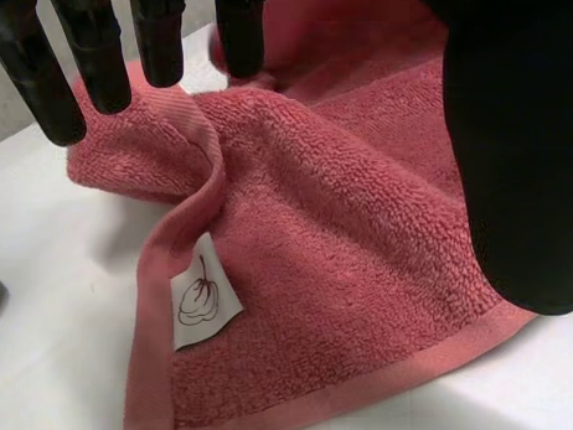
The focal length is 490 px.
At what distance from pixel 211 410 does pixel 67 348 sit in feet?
0.317

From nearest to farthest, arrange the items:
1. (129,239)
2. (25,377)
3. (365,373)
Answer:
(365,373) → (25,377) → (129,239)

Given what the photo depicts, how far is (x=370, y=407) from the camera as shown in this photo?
150 millimetres

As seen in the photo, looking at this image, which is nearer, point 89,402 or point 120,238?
point 89,402

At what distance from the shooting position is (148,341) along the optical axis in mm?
184

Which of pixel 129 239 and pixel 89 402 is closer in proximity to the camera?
pixel 89 402

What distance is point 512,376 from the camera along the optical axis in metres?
0.145

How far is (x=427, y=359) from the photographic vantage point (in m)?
0.157

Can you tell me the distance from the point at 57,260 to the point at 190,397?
170mm

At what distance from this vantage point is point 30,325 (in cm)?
24.3

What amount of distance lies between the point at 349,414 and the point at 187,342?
0.228 feet

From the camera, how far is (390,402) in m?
0.150

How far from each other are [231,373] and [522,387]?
3.63 inches

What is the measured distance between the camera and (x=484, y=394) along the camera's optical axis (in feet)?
0.467

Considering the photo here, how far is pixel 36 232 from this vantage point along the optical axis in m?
0.339

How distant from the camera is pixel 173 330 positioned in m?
0.193

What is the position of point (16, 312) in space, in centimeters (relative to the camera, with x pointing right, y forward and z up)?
(-15.0, 25.7, -5.4)

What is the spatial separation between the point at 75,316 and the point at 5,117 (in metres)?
0.551

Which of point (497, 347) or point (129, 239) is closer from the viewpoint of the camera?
point (497, 347)

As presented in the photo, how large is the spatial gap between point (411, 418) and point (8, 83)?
712 mm

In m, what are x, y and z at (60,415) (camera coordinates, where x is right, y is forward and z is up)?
(-0.090, 0.183, -0.080)

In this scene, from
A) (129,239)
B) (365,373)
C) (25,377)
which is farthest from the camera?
(129,239)

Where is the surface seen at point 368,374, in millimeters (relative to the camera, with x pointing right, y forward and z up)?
(27, 158, -52)
